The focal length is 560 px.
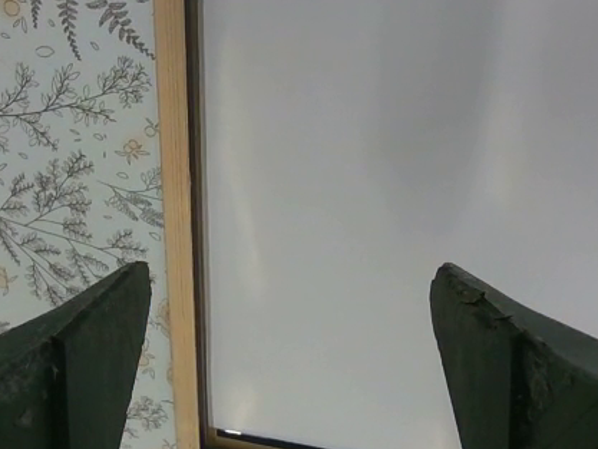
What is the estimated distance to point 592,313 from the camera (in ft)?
0.876

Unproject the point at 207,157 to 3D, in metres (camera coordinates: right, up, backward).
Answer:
(-0.047, 0.034, -0.285)

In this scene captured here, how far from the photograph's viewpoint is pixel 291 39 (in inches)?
10.09

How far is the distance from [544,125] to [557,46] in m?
0.033

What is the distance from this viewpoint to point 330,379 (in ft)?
1.024

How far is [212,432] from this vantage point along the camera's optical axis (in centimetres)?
33.5

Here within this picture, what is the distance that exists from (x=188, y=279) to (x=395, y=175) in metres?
0.117

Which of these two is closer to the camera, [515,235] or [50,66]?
[515,235]

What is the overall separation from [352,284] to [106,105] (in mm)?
157

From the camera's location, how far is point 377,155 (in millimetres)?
265

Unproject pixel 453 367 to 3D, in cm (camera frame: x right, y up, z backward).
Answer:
(3.6, -3.3, -13.1)

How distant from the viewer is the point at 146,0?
0.870 feet

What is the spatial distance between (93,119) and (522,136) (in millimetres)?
212

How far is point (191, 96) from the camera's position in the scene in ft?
0.859

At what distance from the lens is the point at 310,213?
0.927 feet

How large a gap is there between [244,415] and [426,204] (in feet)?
0.548

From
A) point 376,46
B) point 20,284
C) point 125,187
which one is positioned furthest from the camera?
point 20,284

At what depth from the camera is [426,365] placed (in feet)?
0.971

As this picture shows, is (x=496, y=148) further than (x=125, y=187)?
No

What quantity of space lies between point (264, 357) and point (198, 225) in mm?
86

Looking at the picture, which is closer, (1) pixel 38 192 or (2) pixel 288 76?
(2) pixel 288 76

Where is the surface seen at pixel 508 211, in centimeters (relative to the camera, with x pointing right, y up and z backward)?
(9.7, 0.6, -26.0)

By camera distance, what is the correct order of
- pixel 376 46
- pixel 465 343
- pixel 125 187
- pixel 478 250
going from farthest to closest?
pixel 125 187
pixel 478 250
pixel 376 46
pixel 465 343
